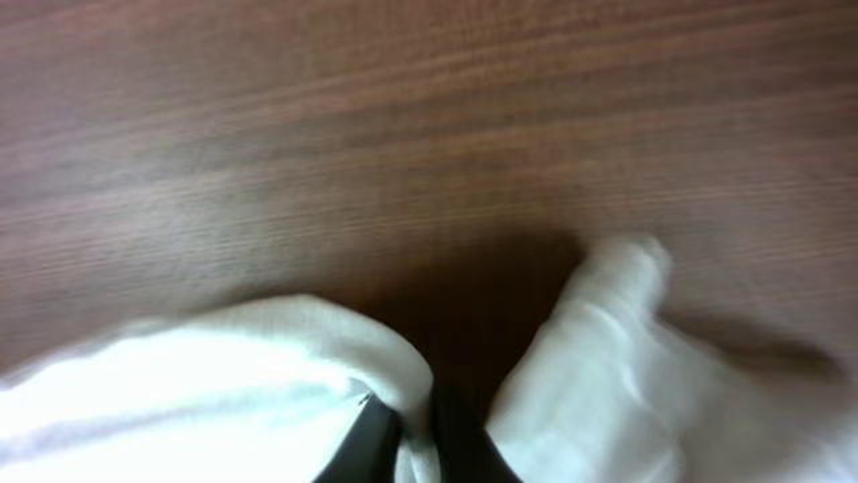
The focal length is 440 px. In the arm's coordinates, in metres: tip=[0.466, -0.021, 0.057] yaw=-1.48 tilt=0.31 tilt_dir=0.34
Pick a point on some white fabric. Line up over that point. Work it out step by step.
White fabric: at (209, 397)
Spot straight below the gripper: (439, 313)
Error right in the picture ≈ -0.087 m
Error up in the picture ≈ -0.034 m
Picture right, in the arm's axes = (cos(yaw), sin(yaw)) = (cos(-1.48), sin(-1.48)) = (0.091, -0.996)
Picture up, in the arm's axes = (-sin(yaw), cos(yaw)) = (0.996, 0.091)
Move = error right * picture right + error up * picture up = -0.087 * (0.091, -0.996) + (-0.034) * (0.996, 0.091) = (-0.042, 0.084) m
New position = tip + move = (0.466, -0.021) + (-0.042, 0.084) = (0.424, 0.063) m
Length of the move = sqrt((-0.042)^2 + 0.084^2) = 0.094 m
Lined up already (within 0.02 m)? 0.094 >= 0.02, so no
